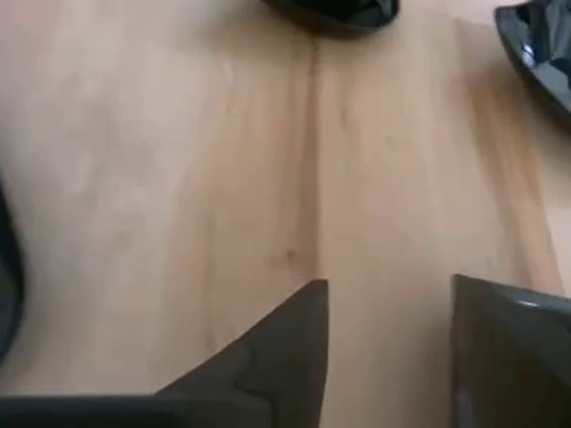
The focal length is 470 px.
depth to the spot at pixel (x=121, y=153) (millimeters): 156
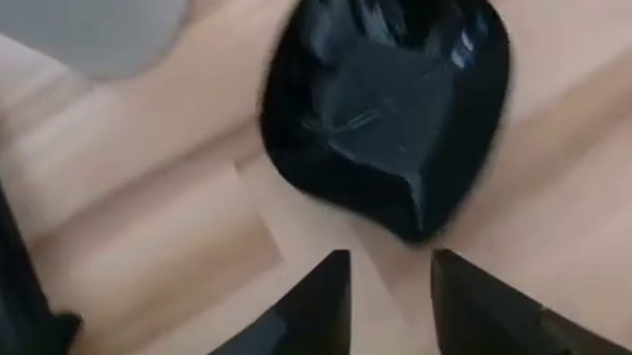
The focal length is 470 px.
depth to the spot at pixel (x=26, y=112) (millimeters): 233
